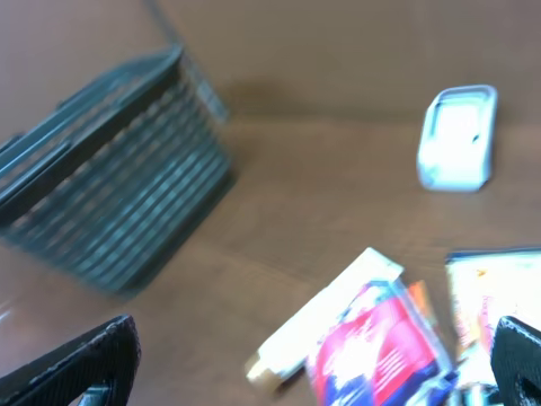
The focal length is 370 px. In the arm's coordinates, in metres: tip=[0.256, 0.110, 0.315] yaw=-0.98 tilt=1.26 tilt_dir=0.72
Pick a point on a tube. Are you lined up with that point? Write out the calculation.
Tube: pixel (328, 310)
Going straight down, the gripper lands: below the image
Gap right in the image ≈ -0.098 m
Gap up in the image ≈ 0.184 m
Image right, in the arm's axes = (cos(yaw), sin(yaw)) = (cos(-0.98), sin(-0.98)) = (0.557, -0.830)
Image up, in the arm's axes = (-sin(yaw), cos(yaw)) = (0.830, 0.557)
Move = gap right × image right + gap up × image up = -0.098 × (0.557, -0.830) + 0.184 × (0.830, 0.557) = (0.098, 0.184) m
New position = tip + move = (0.256, 0.110) + (0.098, 0.184) = (0.354, 0.294) m
Distance to move = √(0.098² + 0.184²) = 0.208 m
Lined up (within 0.02 m)? 0.208 ≥ 0.02, so no
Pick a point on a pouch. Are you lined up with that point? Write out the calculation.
Pouch: pixel (379, 337)
Going straight down, the gripper lands: below the image
Gap right in the image ≈ -0.032 m
Gap up in the image ≈ 0.116 m
Image right, in the arm's axes = (cos(yaw), sin(yaw)) = (cos(-0.98), sin(-0.98)) = (0.557, -0.830)
Image up, in the arm's axes = (-sin(yaw), cos(yaw)) = (0.830, 0.557)
Move = gap right × image right + gap up × image up = -0.032 × (0.557, -0.830) + 0.116 × (0.830, 0.557) = (0.078, 0.091) m
New position = tip + move = (0.256, 0.110) + (0.078, 0.091) = (0.334, 0.201) m
Distance to move = √(0.078² + 0.091²) = 0.120 m
Lined up (within 0.02 m)? 0.120 ≥ 0.02, so no
